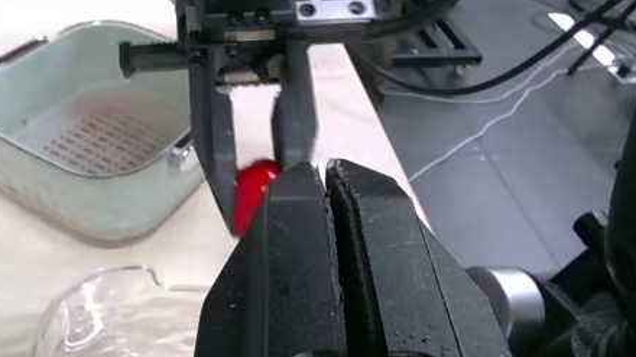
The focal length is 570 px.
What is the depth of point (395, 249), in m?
0.069
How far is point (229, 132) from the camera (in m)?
0.210
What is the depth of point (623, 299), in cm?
35.8
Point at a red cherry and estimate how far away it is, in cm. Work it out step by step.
Pixel: (255, 179)
Edge pixels: (234, 215), (266, 159)
Size in the image = sqrt((266 - 234)^2 + (215 - 159)^2) = 64 px
True size ≈ 2.4 cm
Depth = focal length * true size / size in the image = 570 * 2.4 / 64 = 21.4 cm
